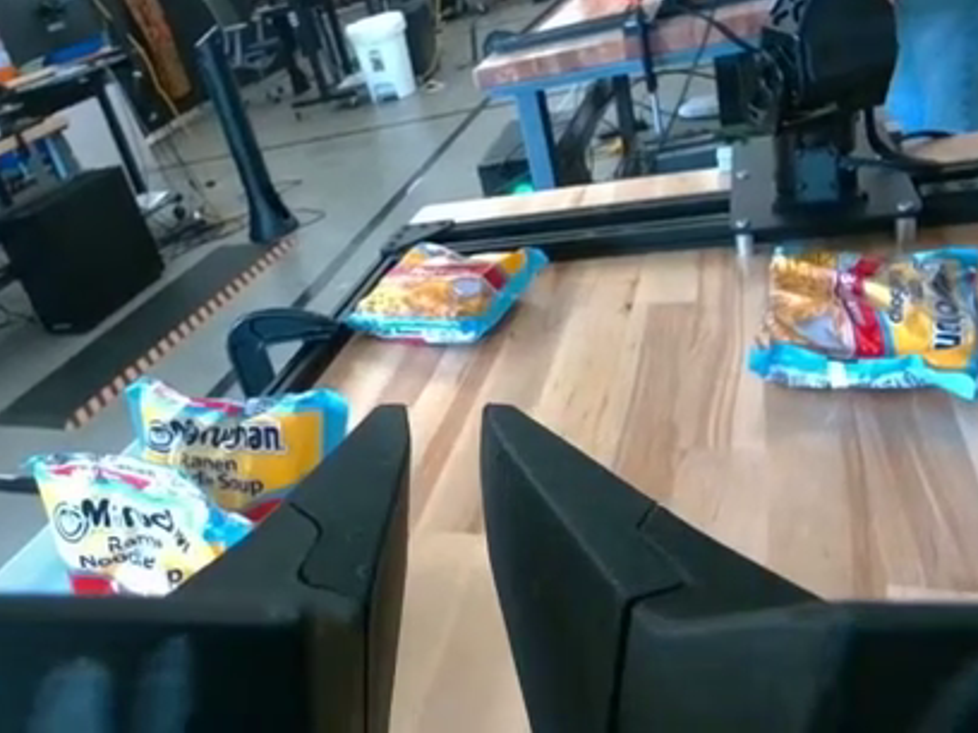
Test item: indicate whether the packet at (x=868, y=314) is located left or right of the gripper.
Right.

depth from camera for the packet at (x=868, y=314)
About 43.1cm.

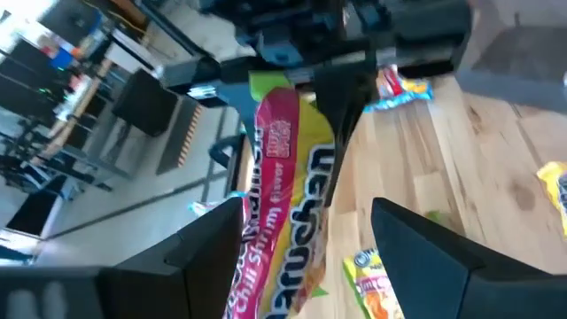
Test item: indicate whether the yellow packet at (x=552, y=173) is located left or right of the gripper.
Right.

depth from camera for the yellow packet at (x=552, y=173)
About 29.1cm.

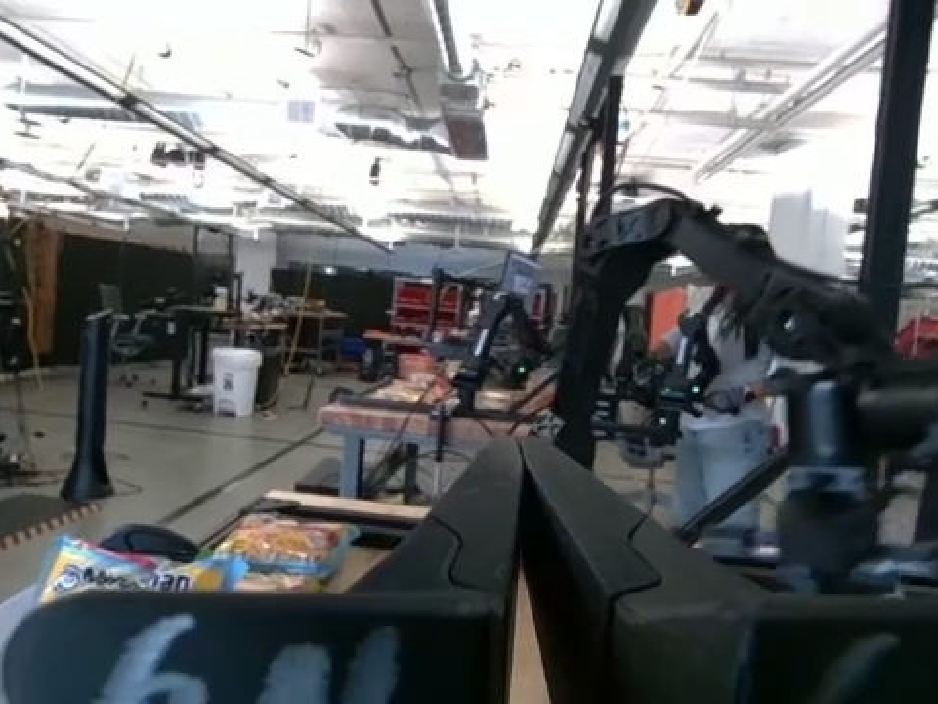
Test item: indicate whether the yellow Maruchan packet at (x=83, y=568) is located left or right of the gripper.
Left.

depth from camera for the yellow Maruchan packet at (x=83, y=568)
About 41.7cm.

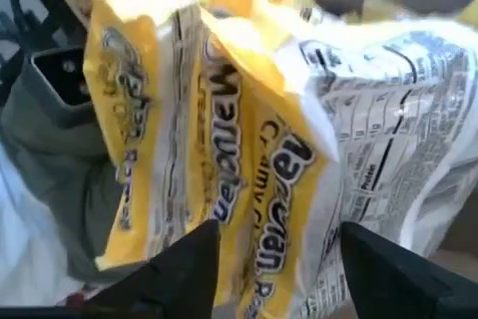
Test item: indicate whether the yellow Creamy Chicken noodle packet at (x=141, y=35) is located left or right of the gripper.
Left.

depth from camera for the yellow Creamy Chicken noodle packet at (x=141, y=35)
About 10.1cm.

